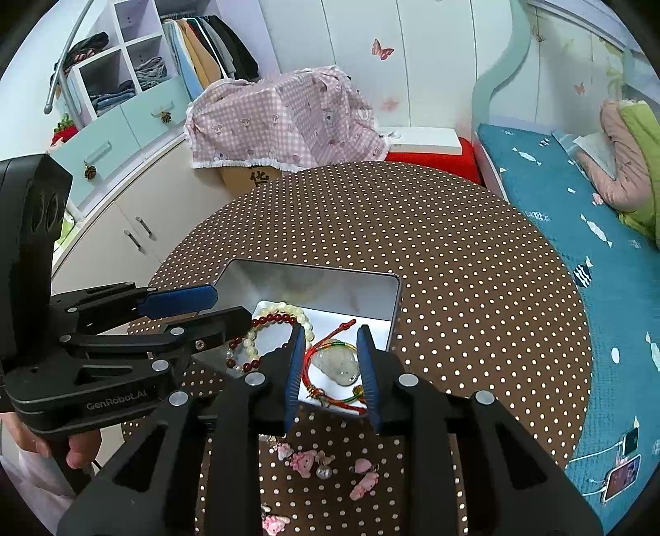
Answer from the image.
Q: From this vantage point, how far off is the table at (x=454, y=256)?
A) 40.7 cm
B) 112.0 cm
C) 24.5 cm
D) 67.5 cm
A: C
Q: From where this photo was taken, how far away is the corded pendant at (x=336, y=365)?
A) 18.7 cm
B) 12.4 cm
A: A
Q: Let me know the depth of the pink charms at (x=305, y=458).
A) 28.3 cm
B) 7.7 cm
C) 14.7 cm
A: C
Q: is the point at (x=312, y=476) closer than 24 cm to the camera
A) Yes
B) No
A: A
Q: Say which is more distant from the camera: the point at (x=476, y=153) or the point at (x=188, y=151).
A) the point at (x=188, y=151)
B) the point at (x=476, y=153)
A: B
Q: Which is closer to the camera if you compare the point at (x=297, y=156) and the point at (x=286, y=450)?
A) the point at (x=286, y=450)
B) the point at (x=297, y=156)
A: A
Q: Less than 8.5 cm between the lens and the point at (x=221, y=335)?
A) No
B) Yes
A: A
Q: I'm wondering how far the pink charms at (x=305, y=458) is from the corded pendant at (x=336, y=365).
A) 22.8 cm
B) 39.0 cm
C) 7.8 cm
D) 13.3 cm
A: C
